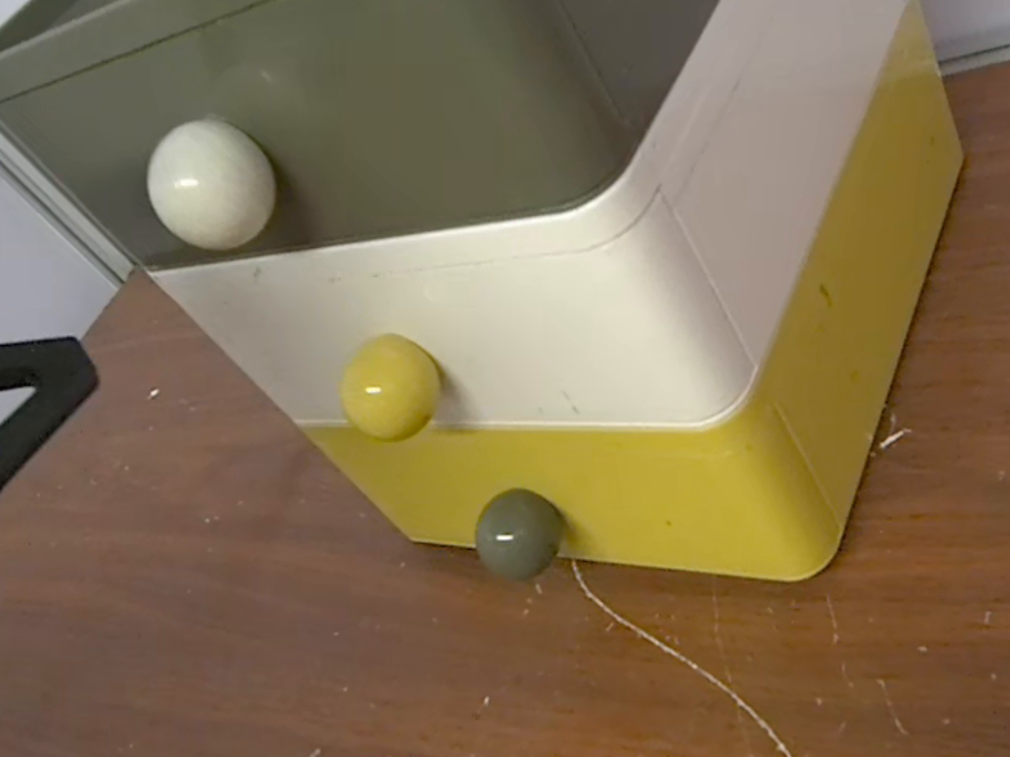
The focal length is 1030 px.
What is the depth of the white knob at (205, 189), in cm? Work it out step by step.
Actual size ≈ 2.9 cm
Edge pixels: (168, 227), (253, 142)
Size in the image = √((253 - 168)² + (227 - 142)²) = 120 px
Distance = focal length × actual size / size in the image = 1030 × 2.9 / 120 = 24.9 cm
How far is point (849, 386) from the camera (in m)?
0.330
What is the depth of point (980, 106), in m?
0.424
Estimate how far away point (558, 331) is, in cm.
26.2
